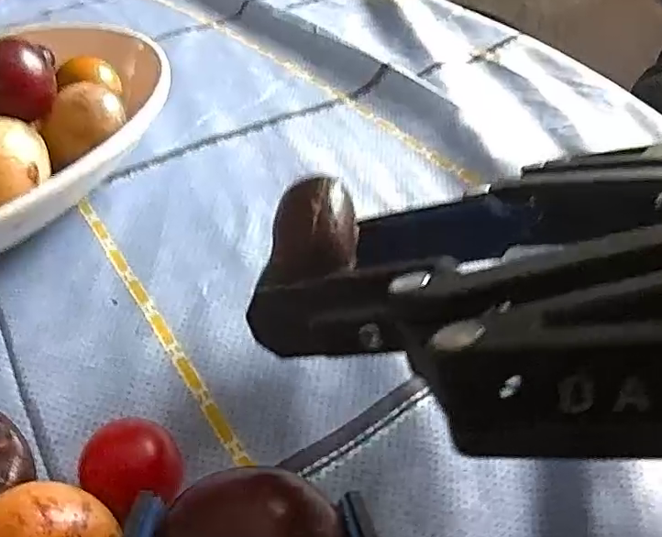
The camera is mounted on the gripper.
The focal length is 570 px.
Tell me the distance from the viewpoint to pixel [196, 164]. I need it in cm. It's about 25.5 centimetres away.
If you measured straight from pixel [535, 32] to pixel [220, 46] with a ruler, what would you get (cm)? ~129.5 centimetres
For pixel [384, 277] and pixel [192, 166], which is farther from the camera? Pixel [192, 166] is further.
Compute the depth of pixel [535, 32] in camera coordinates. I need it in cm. Maybe 138.1 centimetres.
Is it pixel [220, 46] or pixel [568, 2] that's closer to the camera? Pretty sure it's pixel [220, 46].
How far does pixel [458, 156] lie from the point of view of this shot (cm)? Approximately 27.2 centimetres.
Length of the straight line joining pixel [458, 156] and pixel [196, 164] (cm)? It comes to 12.6 centimetres.
